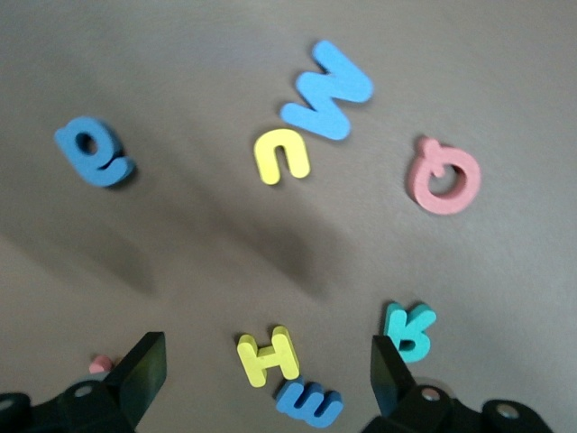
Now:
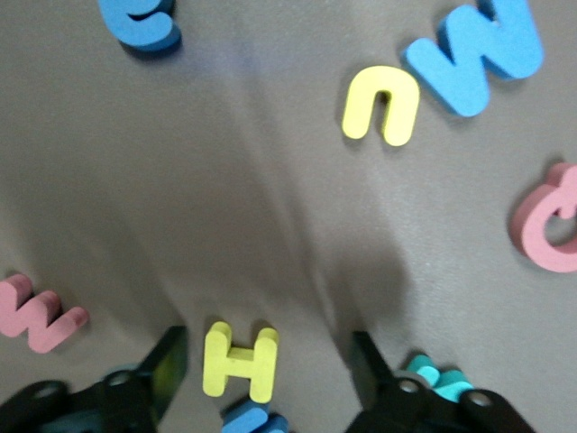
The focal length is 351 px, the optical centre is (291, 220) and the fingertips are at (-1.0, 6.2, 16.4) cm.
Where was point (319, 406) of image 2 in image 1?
[337, 365]
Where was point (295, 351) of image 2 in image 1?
[303, 334]
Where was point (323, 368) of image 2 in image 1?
[328, 338]
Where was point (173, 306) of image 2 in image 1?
[206, 336]
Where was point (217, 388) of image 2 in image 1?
[260, 380]
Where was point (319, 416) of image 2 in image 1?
[341, 372]
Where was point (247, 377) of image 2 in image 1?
[277, 365]
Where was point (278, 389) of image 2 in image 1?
[303, 365]
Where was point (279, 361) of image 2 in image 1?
[295, 346]
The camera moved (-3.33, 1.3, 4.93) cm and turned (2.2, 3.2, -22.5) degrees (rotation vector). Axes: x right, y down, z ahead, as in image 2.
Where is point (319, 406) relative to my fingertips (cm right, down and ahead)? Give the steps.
In image 1: (337, 365)
Lens distortion: small
Corrected for the turn = (337, 365) rotated by (-2.2, -3.2, 22.5) degrees = (256, 383)
Parallax in x = 256 - 319 = -63 px
Pixels from centre = 256 - 291 = -35 px
Depth = (focal length * move right - pixels from centre * move ahead) / parallax = (351 * (-3.33) - (-35) * 4.93) / (-63) = (-1168.83 - (-172.55)) / (-63) = -996.28 / (-63) = 15.8 cm
Right of the camera = (x - centre x) * depth / focal length = (319 - 291) * 15.8 / 351 = 1.3 cm
Down from the camera = (y - centre y) * depth / focal length = (406 - 220) * 15.8 / 351 = 8.4 cm
From the fingertips = (right, down, depth) - fingertips = (1.3, 8.4, 15.8) - (-1.0, 6.2, 16.4) = (2.3, 2.2, -0.6) cm
Is that point where the fingertips would close? no
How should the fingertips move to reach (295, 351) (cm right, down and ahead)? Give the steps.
In image 1: (303, 334)
Lens distortion: small
Corrected for the turn = (303, 334) rotated by (-2.2, -3.2, 22.5) degrees = (236, 341)
Parallax in x = 236 - 295 = -59 px
Pixels from centre = 236 - 291 = -55 px
Depth = (focal length * move right - pixels from centre * move ahead) / parallax = (351 * (-3.33) - (-55) * 4.93) / (-59) = (-1168.83 - (-271.15)) / (-59) = -897.68 / (-59) = 15.2 cm
Right of the camera = (x - centre x) * depth / focal length = (295 - 291) * 15.2 / 351 = 0.2 cm
Down from the camera = (y - centre y) * depth / focal length = (351 - 220) * 15.2 / 351 = 5.7 cm
From the fingertips = (right, down, depth) - fingertips = (0.2, 5.7, 15.2) - (-1.0, 6.2, 16.4) = (1.2, -0.5, -1.2) cm
Is that point where the fingertips would close? yes
